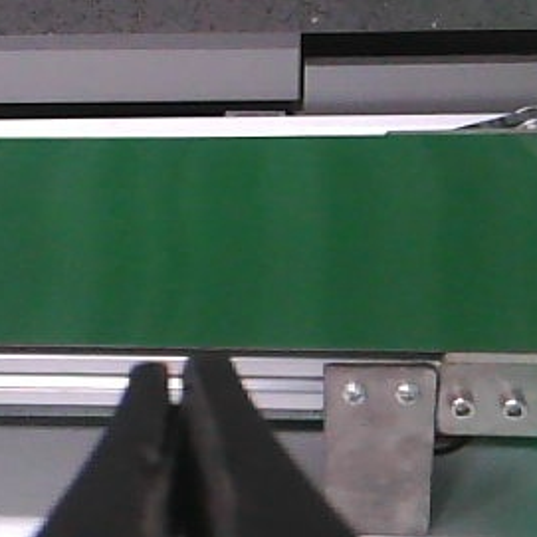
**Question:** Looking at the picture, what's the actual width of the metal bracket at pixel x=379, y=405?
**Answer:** Roughly 3.4 cm.

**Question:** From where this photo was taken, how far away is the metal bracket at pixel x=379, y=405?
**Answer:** Roughly 30.3 cm.

